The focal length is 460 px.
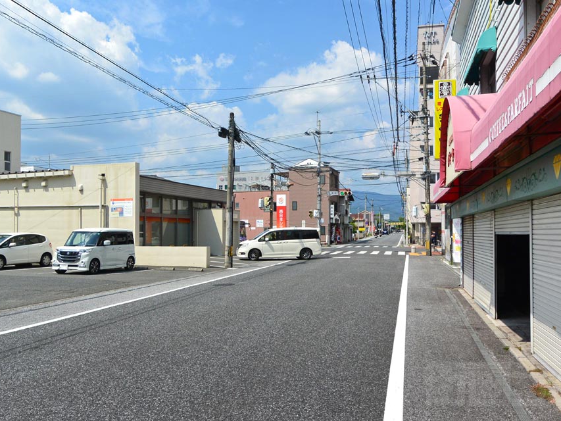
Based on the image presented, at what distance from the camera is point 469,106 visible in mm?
8032

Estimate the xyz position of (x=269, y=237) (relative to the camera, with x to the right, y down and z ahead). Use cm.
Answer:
(-68, 166, 2810)

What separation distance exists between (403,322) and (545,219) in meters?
3.57

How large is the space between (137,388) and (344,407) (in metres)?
2.17

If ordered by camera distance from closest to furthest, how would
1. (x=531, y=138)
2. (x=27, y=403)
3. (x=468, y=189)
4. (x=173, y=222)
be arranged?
(x=27, y=403) < (x=531, y=138) < (x=468, y=189) < (x=173, y=222)

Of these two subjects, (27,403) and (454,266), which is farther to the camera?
(454,266)

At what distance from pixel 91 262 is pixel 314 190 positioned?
160 ft

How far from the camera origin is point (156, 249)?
72.9 feet

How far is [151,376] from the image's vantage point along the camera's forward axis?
5272 millimetres

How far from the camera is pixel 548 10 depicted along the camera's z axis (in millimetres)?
6947

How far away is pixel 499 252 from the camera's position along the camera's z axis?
34.6ft

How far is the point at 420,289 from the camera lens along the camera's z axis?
13.9 metres

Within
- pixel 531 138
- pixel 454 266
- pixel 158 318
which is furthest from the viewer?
pixel 454 266

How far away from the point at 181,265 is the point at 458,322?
15.1 metres

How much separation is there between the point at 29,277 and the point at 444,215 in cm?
2503

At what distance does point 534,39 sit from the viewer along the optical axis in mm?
7388

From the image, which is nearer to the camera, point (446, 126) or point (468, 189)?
point (446, 126)

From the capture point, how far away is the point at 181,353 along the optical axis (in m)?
6.28

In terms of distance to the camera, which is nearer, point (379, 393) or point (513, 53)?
point (379, 393)

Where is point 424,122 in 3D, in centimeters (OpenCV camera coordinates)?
(970, -591, 3105)

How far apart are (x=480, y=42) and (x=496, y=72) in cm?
105

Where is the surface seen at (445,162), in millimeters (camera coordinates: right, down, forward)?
(3859, -1113, 10769)

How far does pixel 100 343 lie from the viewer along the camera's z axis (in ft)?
22.5
